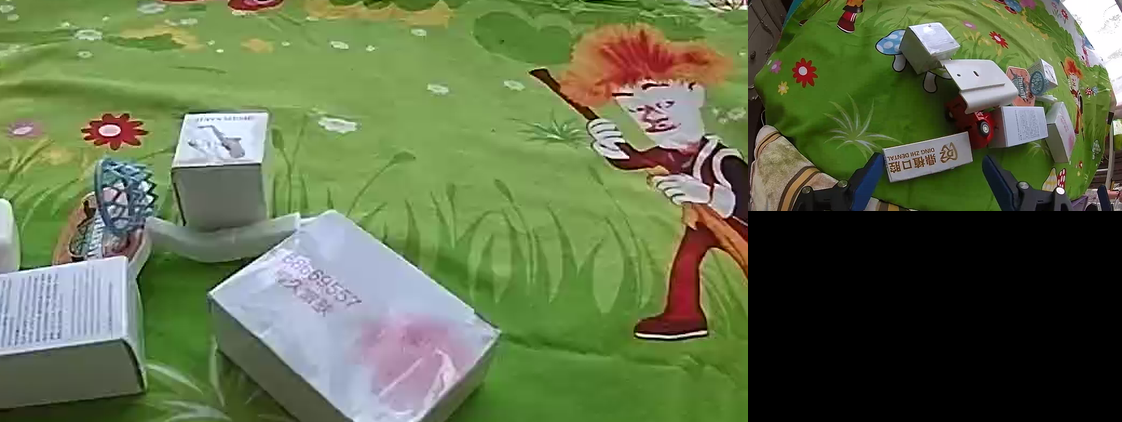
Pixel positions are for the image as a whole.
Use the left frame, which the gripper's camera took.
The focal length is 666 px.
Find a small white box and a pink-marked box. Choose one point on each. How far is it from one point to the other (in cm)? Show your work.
Small white box: pixel (223, 167), depth: about 27.9 cm
Pink-marked box: pixel (363, 340), depth: about 22.6 cm
Gap across the image: about 8.6 cm
Depth gap = 27.9 - 22.6 = 5.3 cm
Total distance = sqrt(gap across the image^2 + depth gap^2) = sqrt(8.6^2 + 5.3^2) = 10.1 cm
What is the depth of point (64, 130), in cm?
37.0
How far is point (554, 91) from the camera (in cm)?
38.6
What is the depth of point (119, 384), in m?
0.25
